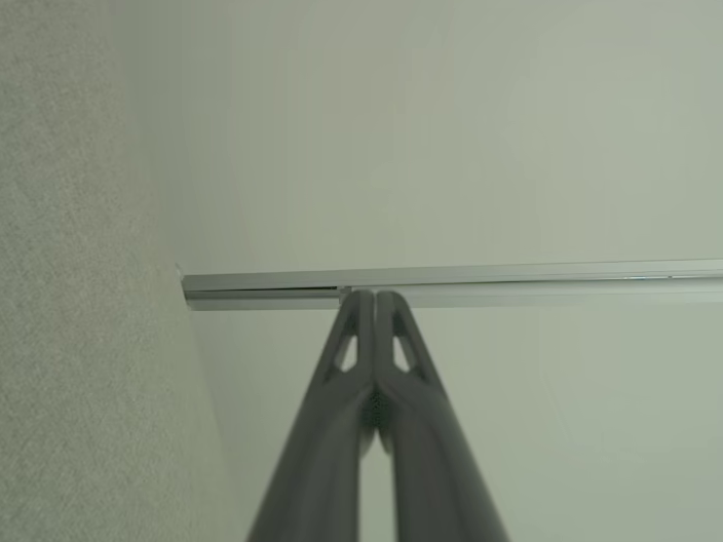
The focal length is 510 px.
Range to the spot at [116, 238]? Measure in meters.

It's about 0.320m away.

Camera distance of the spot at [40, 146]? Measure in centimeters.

Close to 25.0cm.

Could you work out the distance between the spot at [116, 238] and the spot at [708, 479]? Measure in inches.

Close to 37.4in.

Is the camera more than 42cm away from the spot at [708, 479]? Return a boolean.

True

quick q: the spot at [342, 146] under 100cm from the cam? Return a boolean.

True

